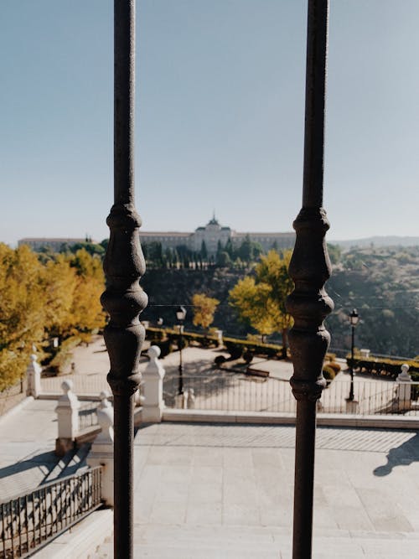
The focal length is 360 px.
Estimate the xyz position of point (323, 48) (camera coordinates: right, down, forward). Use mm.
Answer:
(473, -956, 1501)

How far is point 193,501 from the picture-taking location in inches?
246

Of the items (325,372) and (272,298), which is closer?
(325,372)

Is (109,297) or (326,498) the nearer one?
(109,297)

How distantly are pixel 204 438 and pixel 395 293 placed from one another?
5309mm

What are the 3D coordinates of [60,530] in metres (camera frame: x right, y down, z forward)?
(-2.06, 3.49, 5.04)

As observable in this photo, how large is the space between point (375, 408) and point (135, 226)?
15567mm

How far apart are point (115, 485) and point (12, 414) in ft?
42.7

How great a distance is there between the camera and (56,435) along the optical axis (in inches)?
433

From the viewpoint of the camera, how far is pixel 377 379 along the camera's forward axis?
18891 mm

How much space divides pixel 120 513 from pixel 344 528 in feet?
17.9

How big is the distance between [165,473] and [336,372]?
1517 cm

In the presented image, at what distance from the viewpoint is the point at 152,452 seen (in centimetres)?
789

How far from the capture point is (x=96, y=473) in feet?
19.1

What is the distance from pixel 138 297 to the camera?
4.99ft

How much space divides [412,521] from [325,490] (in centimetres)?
137

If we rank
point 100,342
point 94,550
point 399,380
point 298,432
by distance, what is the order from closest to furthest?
point 298,432 → point 94,550 → point 399,380 → point 100,342

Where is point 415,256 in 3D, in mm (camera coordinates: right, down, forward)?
(3413, -375, 6027)

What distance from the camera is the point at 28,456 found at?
30.8ft

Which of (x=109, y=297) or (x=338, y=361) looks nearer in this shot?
(x=109, y=297)

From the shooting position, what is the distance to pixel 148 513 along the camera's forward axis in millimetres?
5934

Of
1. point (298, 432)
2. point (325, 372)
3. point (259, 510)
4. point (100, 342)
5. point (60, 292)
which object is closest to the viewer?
point (298, 432)

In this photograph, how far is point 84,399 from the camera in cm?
1456
